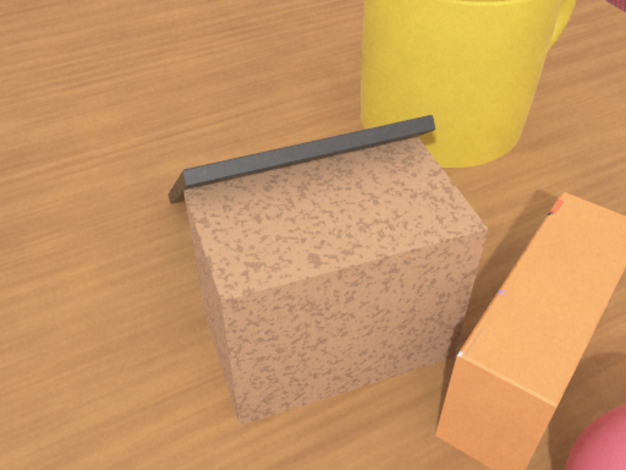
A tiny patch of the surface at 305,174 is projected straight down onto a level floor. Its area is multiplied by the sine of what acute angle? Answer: About 90 deg
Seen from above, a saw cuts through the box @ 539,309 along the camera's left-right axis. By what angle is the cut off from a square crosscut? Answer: About 34 deg
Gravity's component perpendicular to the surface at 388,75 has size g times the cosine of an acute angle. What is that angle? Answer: About 89 deg
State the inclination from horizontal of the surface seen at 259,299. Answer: About 90 deg
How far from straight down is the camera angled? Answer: About 44 deg
